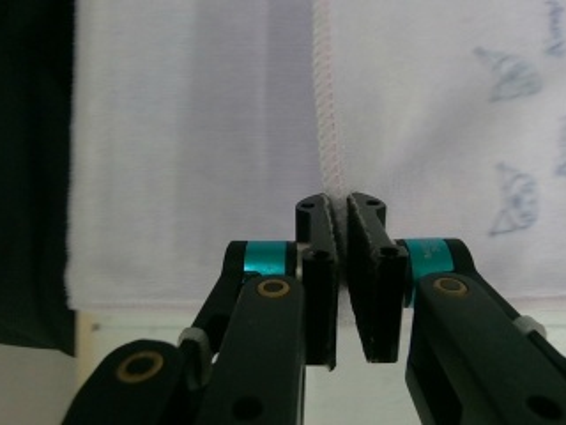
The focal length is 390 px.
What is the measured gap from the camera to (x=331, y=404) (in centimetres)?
16.3

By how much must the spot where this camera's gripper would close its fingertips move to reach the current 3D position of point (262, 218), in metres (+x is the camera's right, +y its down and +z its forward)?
(-0.022, -0.004, 0.057)

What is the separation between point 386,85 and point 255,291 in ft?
0.405

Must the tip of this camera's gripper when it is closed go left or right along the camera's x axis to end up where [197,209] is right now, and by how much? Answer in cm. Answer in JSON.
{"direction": "left", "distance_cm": 5.0}

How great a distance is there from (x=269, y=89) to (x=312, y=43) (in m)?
0.028

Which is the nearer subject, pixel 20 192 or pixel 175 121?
pixel 175 121

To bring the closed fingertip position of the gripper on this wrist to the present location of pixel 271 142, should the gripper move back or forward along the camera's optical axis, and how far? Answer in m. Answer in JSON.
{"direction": "forward", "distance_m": 0.057}

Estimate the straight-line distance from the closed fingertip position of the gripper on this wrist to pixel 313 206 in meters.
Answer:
0.012

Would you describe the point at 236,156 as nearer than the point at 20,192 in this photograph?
Yes

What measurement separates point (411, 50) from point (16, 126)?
0.249 m

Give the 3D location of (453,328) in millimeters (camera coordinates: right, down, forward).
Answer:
(27, 18, 60)

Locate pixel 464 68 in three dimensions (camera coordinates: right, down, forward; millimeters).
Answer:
(78, -62, 161)

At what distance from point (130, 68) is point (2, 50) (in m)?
0.151

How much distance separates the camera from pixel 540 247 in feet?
0.518

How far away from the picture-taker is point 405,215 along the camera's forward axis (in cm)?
16.3

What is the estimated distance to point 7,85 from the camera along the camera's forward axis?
0.847ft

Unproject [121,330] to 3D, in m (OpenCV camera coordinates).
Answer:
(-0.071, 0.052, 0.171)

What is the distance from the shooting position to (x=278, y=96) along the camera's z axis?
6.69 inches

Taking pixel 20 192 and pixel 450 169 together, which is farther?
pixel 20 192

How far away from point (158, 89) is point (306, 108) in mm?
67

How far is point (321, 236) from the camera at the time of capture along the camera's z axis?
91 mm

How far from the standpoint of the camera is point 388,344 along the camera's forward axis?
0.276 feet

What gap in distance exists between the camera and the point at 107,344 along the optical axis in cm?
17.2

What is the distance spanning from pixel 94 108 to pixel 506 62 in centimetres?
18.3

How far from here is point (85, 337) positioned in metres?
0.173
